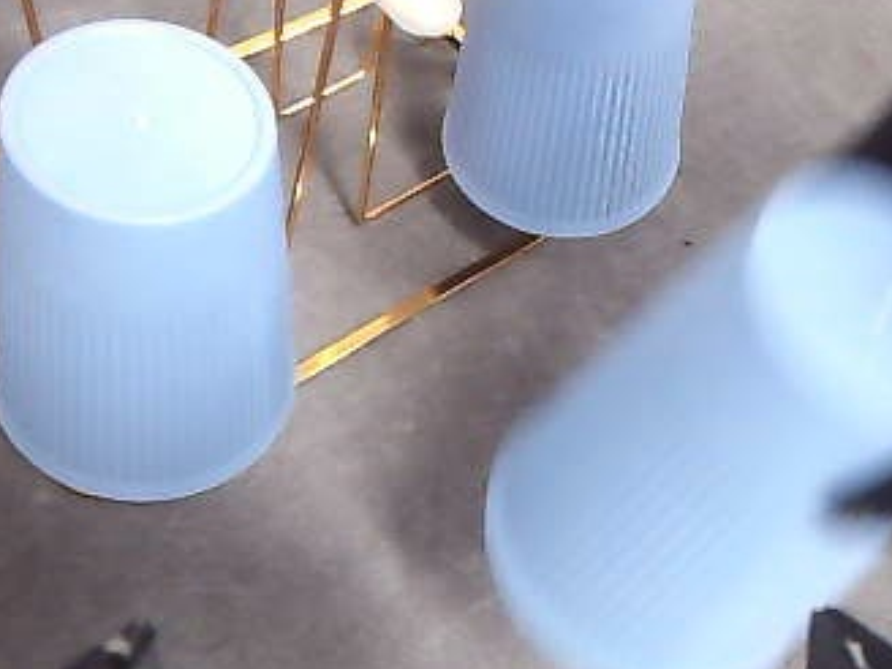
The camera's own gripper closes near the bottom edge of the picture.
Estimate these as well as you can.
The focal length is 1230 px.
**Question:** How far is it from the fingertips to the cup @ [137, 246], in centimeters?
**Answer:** 16 centimeters

